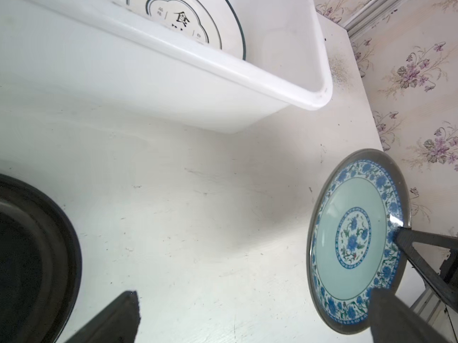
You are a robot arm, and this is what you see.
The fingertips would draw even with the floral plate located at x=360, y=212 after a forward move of 12.4 cm.
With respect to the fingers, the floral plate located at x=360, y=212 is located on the right.
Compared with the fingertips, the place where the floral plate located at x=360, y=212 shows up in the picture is higher.
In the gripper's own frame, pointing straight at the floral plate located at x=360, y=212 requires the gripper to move down.
